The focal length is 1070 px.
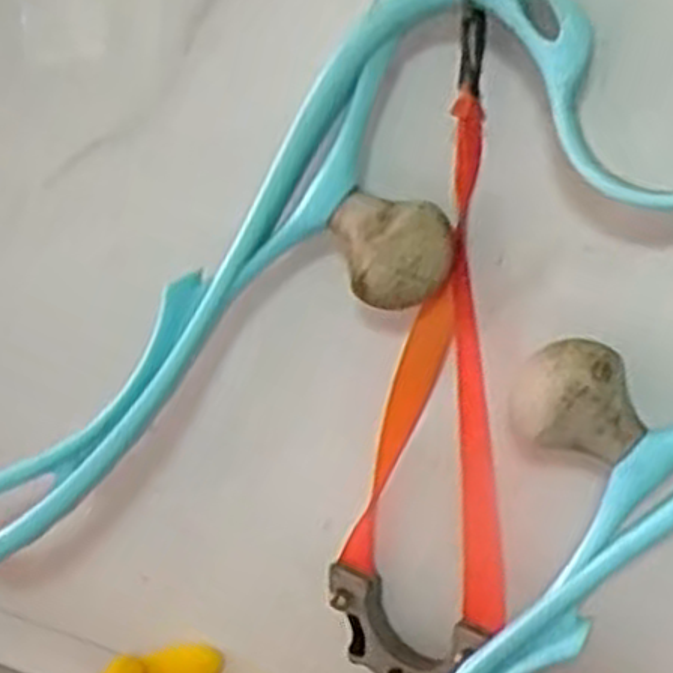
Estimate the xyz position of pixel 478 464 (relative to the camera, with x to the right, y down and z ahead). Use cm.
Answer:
(5.2, 4.8, 40.1)

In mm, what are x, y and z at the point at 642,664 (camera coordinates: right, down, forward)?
(118, 128, 415)

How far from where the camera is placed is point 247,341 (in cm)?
45.5

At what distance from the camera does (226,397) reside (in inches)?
18.46

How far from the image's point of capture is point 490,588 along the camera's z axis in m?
0.406

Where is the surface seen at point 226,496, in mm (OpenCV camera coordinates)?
(-52, 76, 498)

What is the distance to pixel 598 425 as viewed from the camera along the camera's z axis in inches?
14.00

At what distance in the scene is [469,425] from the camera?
1.306 ft

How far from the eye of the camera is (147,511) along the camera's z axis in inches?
19.56

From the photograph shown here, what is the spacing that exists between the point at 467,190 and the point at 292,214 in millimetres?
62

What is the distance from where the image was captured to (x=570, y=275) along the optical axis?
1.271ft

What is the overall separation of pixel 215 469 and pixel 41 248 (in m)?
0.477

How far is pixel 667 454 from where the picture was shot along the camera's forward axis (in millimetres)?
356

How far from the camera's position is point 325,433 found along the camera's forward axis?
1.615 feet

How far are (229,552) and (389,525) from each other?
101 millimetres

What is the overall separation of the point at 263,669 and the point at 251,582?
4.6cm

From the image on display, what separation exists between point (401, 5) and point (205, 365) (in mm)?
170

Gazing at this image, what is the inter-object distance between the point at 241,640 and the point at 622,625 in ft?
0.627
